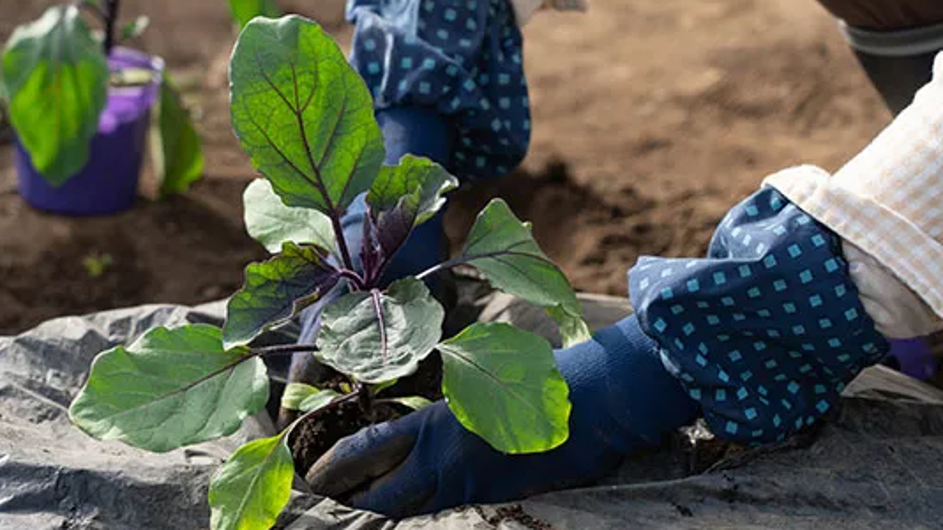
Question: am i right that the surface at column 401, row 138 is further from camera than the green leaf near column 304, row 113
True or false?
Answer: True.

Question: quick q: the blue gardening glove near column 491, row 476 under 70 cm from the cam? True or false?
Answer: False.

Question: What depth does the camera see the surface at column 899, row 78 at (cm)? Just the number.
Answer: 115.0

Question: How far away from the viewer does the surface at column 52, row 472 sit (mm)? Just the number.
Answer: 929

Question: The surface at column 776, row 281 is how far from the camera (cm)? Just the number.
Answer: 90.3

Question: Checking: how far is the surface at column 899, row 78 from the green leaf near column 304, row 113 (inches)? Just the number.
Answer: 16.2

